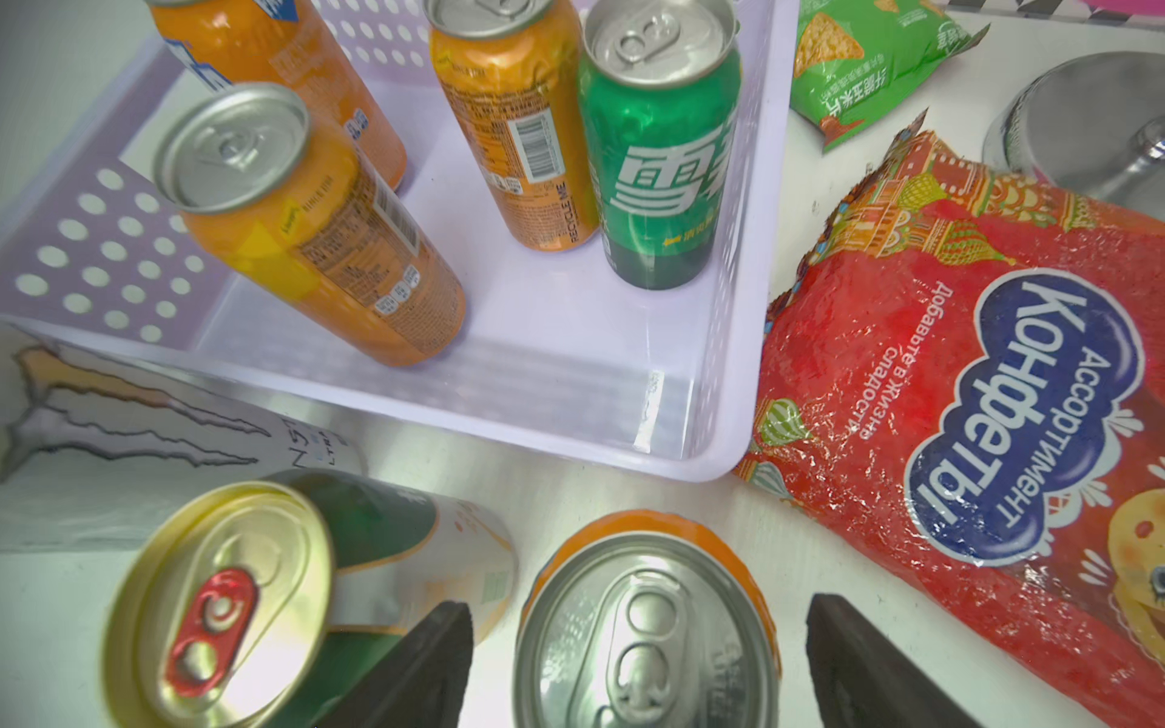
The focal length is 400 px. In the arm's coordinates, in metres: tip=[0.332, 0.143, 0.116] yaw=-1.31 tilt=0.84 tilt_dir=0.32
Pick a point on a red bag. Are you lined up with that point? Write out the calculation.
Red bag: at (881, 378)
Spot straight below the gripper: (618, 614)
Error right in the picture ≈ 0.111 m
Error up in the picture ≈ 0.081 m
Picture right, in the arm's axes = (cos(yaw), sin(yaw)) = (cos(-1.31), sin(-1.31)) = (0.258, -0.966)
Picture up, in the arm's axes = (-sin(yaw), cos(yaw)) = (0.966, 0.258)
Move = error right * picture right + error up * picture up = 0.111 * (0.258, -0.966) + 0.081 * (0.966, 0.258) = (0.107, -0.086) m
New position = tip + move = (0.332, 0.143) + (0.107, -0.086) = (0.439, 0.057) m
Length of the move = sqrt(0.107^2 + (-0.086)^2) = 0.137 m
Lined up (within 0.02 m)? 0.137 >= 0.02, so no
